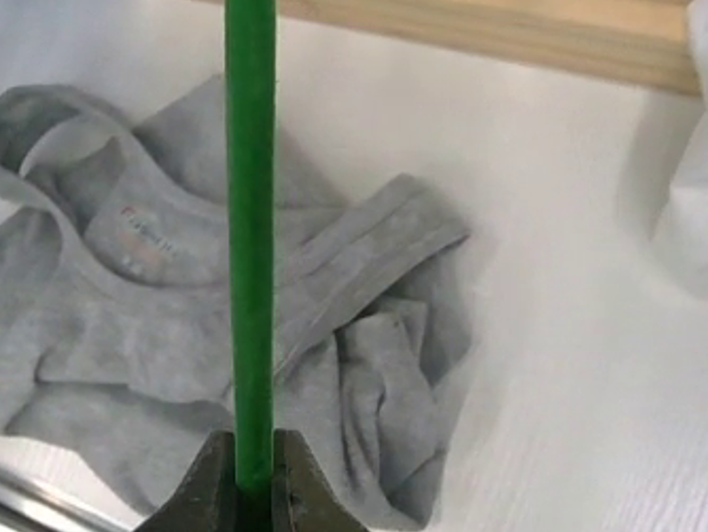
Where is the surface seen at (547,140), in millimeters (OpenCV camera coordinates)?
(93, -60, 418)

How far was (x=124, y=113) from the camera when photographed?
0.467 metres

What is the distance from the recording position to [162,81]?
46.6cm

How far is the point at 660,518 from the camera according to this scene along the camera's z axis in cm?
37.4

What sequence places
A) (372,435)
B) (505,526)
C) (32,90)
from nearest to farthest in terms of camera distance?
(372,435) → (505,526) → (32,90)

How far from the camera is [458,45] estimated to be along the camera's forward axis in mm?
429

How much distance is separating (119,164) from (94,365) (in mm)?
124

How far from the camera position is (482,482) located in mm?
391

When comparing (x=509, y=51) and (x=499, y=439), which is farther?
(x=509, y=51)

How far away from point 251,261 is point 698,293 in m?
0.327

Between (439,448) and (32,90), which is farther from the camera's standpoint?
(32,90)

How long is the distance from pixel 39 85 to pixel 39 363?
16.7 cm

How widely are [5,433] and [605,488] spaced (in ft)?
0.949

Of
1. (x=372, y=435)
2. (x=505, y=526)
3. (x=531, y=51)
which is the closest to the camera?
(x=372, y=435)

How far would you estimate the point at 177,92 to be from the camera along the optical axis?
46.2 centimetres

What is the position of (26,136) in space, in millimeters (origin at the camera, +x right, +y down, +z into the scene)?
(-183, -72, 453)

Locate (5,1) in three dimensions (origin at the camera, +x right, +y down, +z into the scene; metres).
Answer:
(-0.212, -0.161, 0.497)

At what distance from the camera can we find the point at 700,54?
1.164 ft

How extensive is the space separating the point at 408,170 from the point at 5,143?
21.4 cm

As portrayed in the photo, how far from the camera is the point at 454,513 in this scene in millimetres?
390

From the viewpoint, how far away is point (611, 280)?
0.399 metres

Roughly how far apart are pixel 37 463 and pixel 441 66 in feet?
0.986

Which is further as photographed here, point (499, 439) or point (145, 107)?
point (145, 107)
